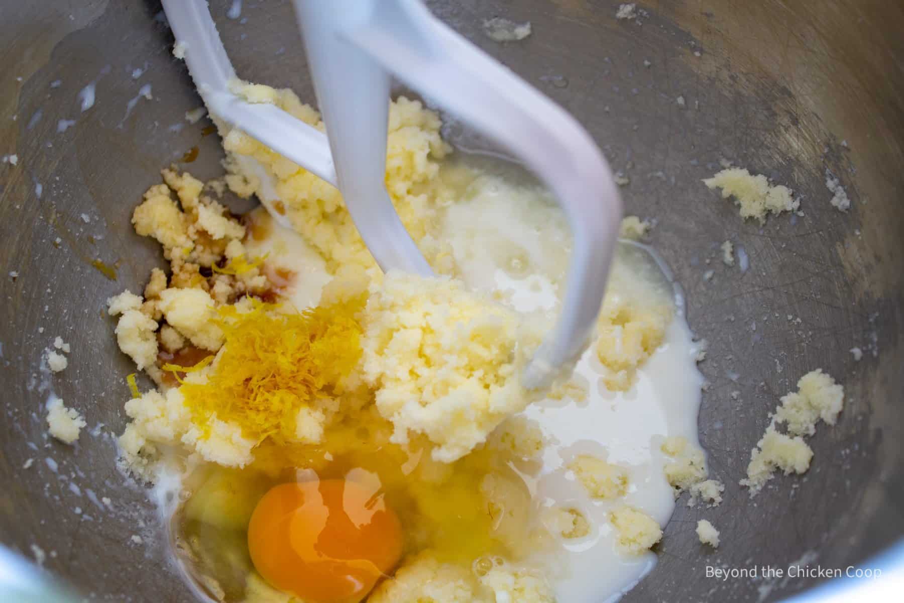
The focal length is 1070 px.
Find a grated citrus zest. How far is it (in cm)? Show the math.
Pixel: (275, 367)
Endpoints: (193, 416), (364, 302)
Apparent span = √((364 - 193)² + (416 - 302)²) = 206 px
True span ≈ 5.3 cm
Depth = focal length × true span / apparent span = 1070 × 5.3 / 206 = 27.5 cm
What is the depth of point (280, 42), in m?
0.318
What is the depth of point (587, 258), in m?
0.216
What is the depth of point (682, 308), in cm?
31.7
